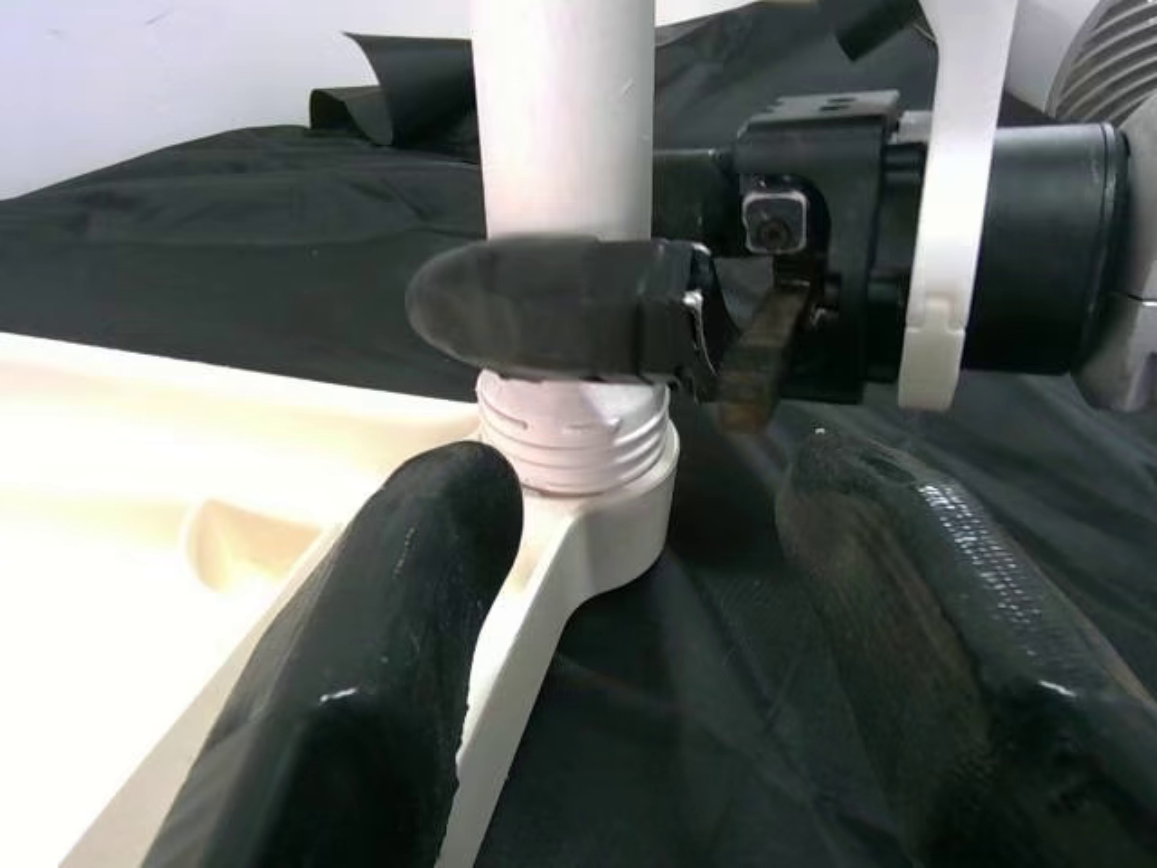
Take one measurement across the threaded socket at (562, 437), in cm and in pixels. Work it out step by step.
Actual size: about 5.1 cm
Edges: (483, 431), (667, 445)
Size in pixels = sqrt((667 - 483)^2 + (445 - 431)^2) = 185 px
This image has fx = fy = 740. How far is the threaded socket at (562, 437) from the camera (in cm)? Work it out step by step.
Distance = focal length * actual size / size in pixels = 740 * 5.1 / 185 = 20.4 cm
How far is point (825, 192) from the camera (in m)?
0.135
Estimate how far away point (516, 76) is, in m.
0.144
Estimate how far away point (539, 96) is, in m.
0.143
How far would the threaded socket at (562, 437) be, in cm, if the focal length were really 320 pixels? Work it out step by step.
Distance = focal length * actual size / size in pixels = 320 * 5.1 / 185 = 8.8 cm
